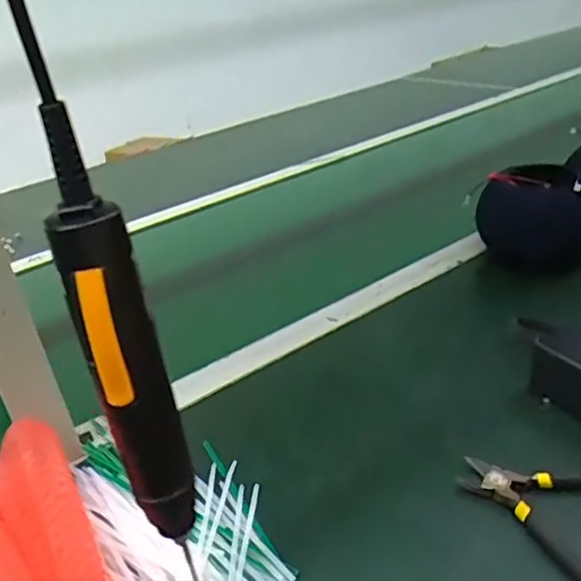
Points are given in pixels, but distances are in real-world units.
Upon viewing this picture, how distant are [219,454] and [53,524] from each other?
14.4 centimetres

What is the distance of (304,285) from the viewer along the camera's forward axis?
4.094ft

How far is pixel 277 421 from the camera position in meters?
0.516

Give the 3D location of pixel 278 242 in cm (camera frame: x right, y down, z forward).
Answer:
(-2.4, -9.8, 121.2)

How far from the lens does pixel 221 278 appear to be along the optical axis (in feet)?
4.167

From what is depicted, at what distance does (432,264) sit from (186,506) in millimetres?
505

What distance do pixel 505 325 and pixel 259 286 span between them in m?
0.739

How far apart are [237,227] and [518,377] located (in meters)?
0.748

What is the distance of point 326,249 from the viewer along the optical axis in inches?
46.45

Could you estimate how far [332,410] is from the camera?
0.530 metres

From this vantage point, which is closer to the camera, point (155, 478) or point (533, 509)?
point (155, 478)

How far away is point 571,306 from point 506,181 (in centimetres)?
17.9

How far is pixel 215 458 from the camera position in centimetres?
48.7

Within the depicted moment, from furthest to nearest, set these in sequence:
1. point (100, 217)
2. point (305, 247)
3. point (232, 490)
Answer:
point (305, 247) → point (232, 490) → point (100, 217)

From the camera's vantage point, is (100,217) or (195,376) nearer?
(100,217)

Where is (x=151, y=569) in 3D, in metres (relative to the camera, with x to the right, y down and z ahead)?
(-0.093, 0.186, 0.392)

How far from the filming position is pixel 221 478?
470mm

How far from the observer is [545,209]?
697 mm

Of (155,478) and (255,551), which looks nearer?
(155,478)

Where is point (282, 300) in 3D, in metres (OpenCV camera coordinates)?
(-0.017, 0.021, 1.280)

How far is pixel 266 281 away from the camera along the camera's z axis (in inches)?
49.93

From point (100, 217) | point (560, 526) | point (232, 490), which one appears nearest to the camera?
point (100, 217)

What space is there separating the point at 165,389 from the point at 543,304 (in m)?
0.450
